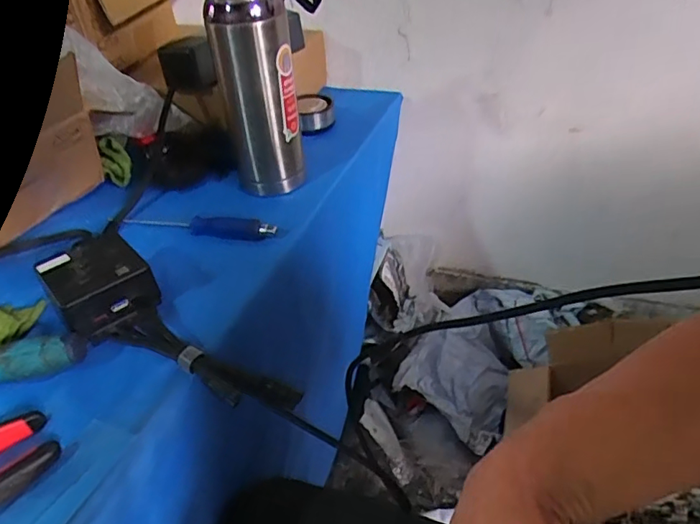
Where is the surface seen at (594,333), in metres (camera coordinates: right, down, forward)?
(0.379, 0.111, 0.845)

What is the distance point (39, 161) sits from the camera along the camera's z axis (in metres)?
0.566

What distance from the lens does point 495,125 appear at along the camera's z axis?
2.614 feet

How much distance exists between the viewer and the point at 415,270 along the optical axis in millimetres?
964

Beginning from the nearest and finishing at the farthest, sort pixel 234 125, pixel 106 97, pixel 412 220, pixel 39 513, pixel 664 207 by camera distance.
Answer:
pixel 39 513
pixel 234 125
pixel 106 97
pixel 664 207
pixel 412 220

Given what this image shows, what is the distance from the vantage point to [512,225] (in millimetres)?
917

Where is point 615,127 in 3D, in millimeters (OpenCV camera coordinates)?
(383, -195, 787)

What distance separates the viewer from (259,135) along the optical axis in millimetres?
578

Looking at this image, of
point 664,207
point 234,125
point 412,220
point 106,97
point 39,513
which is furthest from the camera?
point 412,220

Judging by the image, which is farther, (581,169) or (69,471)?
(581,169)

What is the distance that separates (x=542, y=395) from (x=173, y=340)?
0.627 m

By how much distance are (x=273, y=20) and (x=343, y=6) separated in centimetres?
33.8

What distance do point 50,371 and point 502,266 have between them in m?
0.744

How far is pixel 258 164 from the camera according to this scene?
0.596 meters

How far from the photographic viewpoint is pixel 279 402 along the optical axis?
1.310 feet

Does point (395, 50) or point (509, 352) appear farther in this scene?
point (509, 352)

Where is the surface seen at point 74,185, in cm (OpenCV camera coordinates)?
(-31.7, -8.8, 62.8)

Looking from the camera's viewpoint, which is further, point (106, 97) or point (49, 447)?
point (106, 97)

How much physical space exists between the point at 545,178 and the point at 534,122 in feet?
0.327

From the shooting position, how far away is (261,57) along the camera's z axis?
535 millimetres

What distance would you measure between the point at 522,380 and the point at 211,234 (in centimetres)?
55.3

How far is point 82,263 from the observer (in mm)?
454

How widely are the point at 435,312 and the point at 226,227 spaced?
552mm
